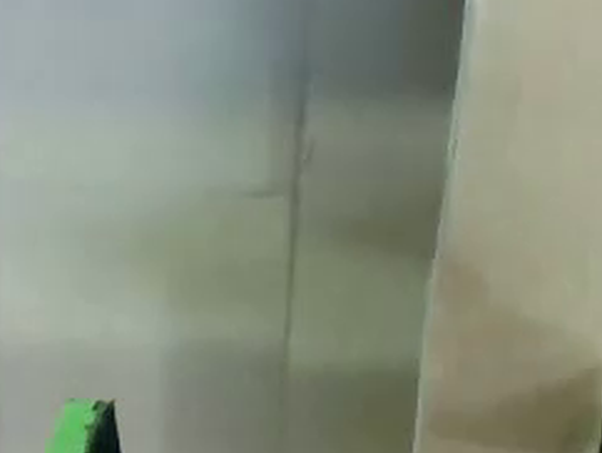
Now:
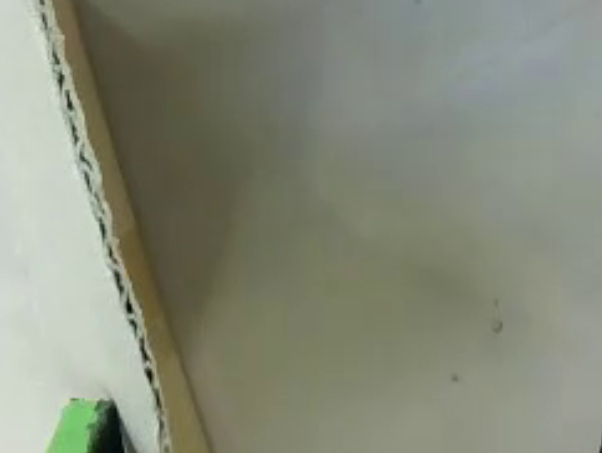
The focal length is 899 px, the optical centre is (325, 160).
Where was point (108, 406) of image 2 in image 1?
on the gripper
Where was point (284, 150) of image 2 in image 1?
out of view
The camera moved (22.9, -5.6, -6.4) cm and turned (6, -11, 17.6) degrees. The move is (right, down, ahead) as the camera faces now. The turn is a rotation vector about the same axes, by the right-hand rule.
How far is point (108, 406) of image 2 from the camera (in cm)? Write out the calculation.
Match in image 1: it moves with the camera, so can't triangulate
Depth ≈ 13.7 cm
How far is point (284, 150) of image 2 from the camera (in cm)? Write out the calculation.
Match in image 1: out of view, so can't triangulate
Depth ≈ 31.3 cm
